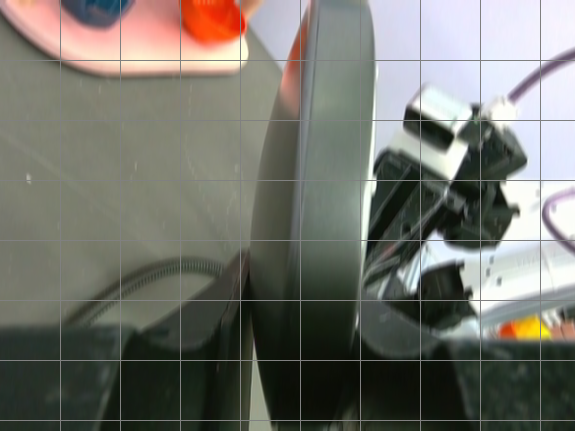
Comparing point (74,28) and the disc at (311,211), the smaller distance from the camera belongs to the disc at (311,211).
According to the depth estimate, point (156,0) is 56.4 cm from the camera.
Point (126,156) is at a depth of 43.7 cm.
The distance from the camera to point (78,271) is 34.4 cm.
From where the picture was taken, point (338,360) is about 7.7 cm away.
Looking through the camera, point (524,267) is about 51.6 cm away.
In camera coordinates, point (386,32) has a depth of 74.1 cm.
